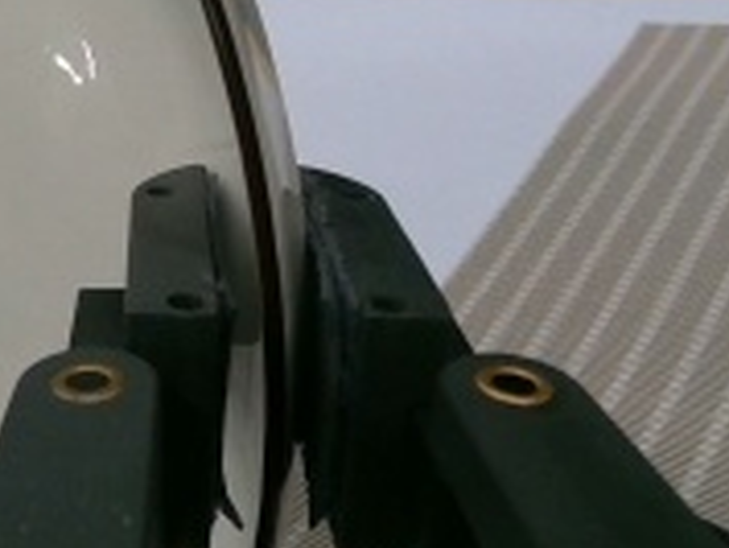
The camera sees the point at (x=418, y=195) at a depth of 347 mm.
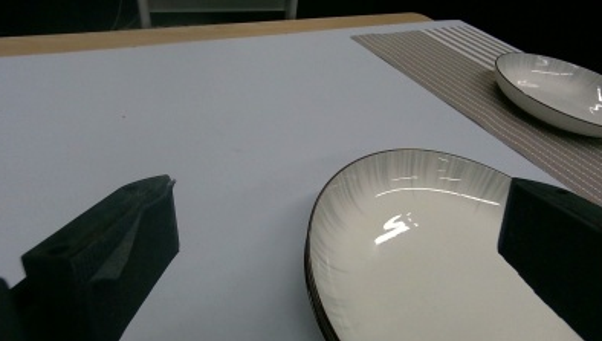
The camera sees the point at (x=298, y=28) at a depth of 537 mm.
